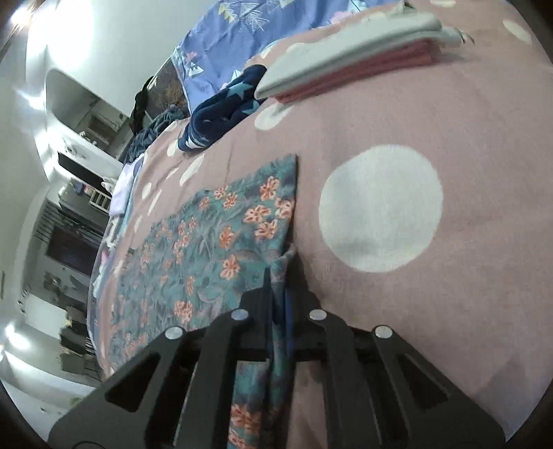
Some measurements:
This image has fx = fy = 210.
- What's the depth of the spot at (180,296) in this frame? Round it. Reply in plain English.
- Approximately 18 cm.
- Please tell me the depth of the crumpled navy star-print garment as seen from the camera. Round it. Reply in plain English.
- It's roughly 35 cm from the lens.
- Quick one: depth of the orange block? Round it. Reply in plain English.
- I can't tell, because I don't see any orange block.
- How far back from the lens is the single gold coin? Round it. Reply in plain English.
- I can't see the single gold coin here.
- what is distance of the spot at (274,369) to the camera
Round it. Reply in plain English.
- About 9 cm from the camera.
